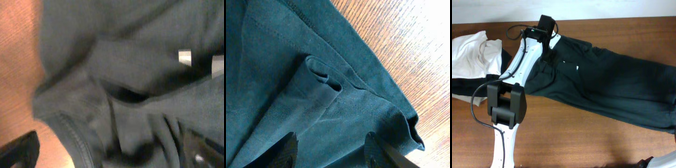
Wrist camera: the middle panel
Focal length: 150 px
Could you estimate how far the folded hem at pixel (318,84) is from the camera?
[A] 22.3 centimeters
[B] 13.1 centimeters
B
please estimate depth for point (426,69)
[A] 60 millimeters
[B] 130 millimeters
B
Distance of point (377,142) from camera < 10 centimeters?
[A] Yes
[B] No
A
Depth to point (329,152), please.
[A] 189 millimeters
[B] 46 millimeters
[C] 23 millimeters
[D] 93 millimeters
A
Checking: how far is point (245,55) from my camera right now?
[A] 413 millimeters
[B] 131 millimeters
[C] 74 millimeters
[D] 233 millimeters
B
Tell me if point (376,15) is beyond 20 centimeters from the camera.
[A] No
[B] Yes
A
